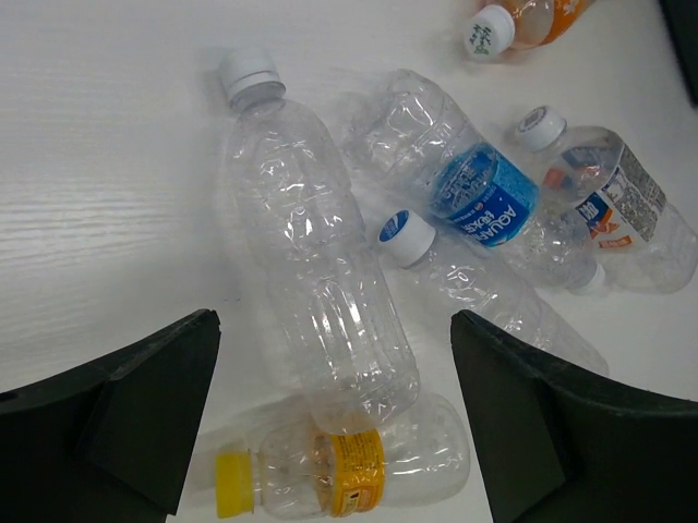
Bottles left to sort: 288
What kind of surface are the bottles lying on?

They are lying on a pale, whitish tabletop.

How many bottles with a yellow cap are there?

Just one.

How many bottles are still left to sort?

288 bottles

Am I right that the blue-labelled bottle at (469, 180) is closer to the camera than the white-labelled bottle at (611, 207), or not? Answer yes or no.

yes

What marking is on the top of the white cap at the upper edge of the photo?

It has green markings printed on it.

